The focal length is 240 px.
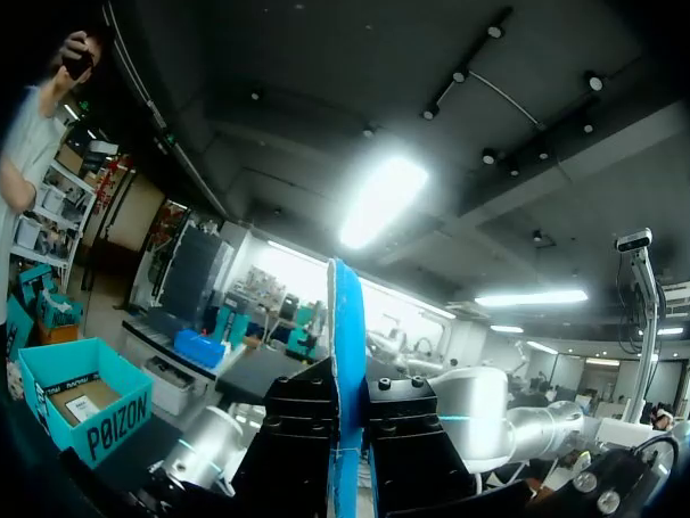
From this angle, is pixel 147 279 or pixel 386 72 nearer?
pixel 386 72

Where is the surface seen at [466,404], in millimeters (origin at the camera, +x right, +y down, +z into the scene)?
(178, 212, 272)

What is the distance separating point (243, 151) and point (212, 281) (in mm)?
3127

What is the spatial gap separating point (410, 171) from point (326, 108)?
4.521ft

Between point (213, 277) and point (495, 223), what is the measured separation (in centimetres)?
355.5

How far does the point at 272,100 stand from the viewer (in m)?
2.393

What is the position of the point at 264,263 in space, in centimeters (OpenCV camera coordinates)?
(-225.9, 11.1, 650.7)

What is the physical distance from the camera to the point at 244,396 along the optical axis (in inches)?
41.43

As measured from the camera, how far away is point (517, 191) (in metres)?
1.871

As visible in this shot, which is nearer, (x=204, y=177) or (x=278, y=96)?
(x=278, y=96)

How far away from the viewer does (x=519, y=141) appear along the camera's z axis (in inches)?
64.62

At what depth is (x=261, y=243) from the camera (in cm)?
661.2

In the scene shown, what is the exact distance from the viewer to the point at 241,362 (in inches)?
59.06

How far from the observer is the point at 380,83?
1.796 meters

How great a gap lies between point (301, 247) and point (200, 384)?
496.0 centimetres

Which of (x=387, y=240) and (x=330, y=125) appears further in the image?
(x=387, y=240)

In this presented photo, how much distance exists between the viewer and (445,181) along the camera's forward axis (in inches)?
107.69
